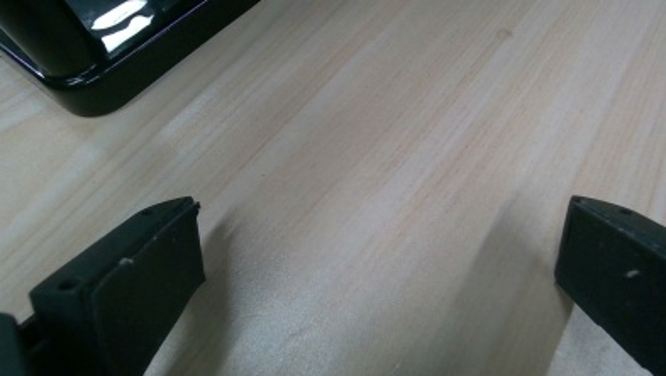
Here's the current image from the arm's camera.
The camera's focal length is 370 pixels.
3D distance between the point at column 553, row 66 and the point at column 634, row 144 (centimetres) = 3.8
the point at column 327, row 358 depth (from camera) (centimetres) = 8.8
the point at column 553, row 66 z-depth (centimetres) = 13.0
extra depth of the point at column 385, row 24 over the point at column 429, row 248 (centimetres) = 3.9
